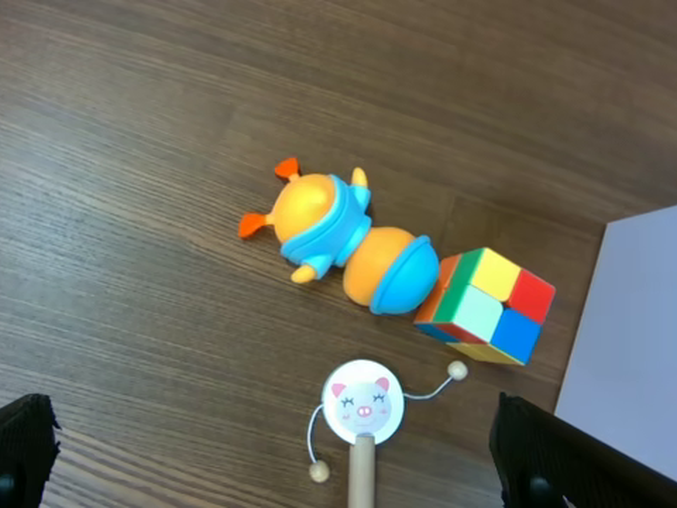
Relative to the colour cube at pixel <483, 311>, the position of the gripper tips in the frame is lower.
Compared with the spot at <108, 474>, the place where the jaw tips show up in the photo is higher.
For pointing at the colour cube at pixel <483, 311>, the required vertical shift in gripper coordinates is down.
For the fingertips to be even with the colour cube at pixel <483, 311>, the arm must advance 5.6 inches.
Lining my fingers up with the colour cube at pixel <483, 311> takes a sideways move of 4.5 inches to the right.
